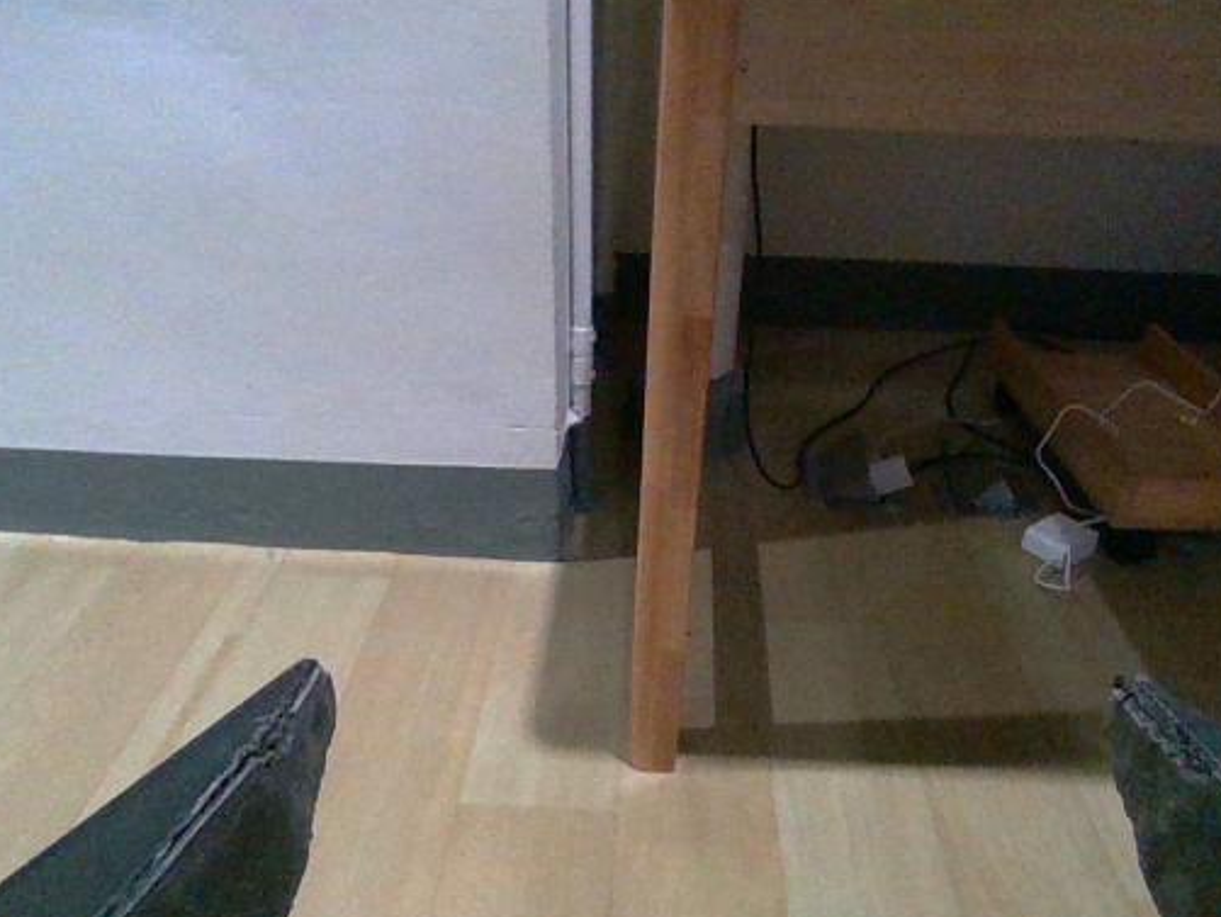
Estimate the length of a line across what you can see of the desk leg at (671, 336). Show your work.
Real size ≈ 3.8 cm
Endpoints: (648, 335), (712, 338)
Apparent size = sqrt((712 - 648)^2 + (338 - 335)^2) = 64 px
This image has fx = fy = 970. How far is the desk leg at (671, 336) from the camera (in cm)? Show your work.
Depth = focal length * real size / apparent size = 970 * 3.8 / 64 = 57.6 cm
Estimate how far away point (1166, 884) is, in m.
0.09
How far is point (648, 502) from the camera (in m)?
0.62
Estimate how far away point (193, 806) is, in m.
0.08
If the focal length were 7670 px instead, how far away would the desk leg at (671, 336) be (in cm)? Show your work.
Depth = focal length * real size / apparent size = 7670 * 3.8 / 64 = 455.4 cm
